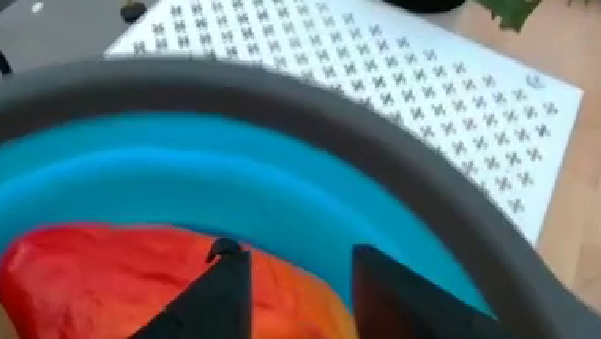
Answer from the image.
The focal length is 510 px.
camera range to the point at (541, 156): 9.9 inches
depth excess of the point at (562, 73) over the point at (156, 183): 12.6 inches
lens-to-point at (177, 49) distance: 10.2 inches
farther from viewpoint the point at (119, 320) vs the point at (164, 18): the point at (164, 18)
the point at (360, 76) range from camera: 10.4 inches
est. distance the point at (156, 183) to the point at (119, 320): 1.9 inches
